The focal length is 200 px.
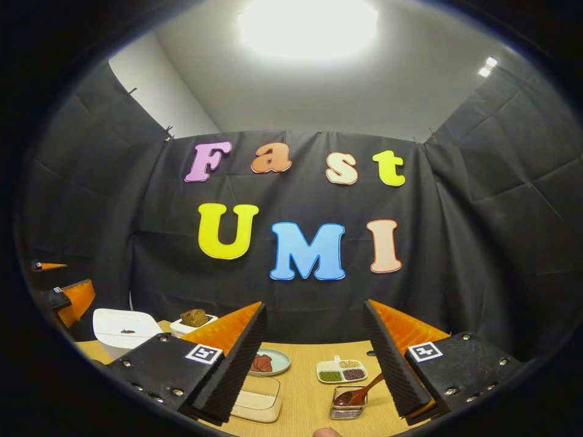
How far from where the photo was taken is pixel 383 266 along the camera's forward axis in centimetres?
85.1

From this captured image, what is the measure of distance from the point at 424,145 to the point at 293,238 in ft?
3.946

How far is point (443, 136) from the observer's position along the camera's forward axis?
87.3 cm

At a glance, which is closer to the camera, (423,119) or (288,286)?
(288,286)

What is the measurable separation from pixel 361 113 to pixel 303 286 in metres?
2.294

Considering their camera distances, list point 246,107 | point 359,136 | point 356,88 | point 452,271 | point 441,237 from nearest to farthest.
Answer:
1. point 452,271
2. point 441,237
3. point 359,136
4. point 356,88
5. point 246,107

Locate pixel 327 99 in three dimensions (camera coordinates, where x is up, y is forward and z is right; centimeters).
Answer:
(162.1, 190.6, 38.2)

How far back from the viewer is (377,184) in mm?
1015

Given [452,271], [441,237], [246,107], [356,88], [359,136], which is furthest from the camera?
[246,107]

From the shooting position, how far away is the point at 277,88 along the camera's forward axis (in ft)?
6.056

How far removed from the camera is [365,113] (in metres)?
1.953

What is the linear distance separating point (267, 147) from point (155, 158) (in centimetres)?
85.4

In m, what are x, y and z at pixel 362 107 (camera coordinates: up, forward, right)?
(1.529, 1.882, 0.803)

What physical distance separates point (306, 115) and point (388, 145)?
154.7 centimetres

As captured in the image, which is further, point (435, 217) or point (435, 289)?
point (435, 217)

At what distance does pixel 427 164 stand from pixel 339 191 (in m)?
0.669

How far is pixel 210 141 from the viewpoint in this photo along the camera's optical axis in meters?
1.148

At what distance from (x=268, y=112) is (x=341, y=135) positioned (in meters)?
1.638

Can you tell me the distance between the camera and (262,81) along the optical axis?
69.28 inches

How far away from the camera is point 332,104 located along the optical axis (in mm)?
1964

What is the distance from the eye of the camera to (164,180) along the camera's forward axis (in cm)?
104.7

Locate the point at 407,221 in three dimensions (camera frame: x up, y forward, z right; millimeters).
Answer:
(-19, 918, 618)
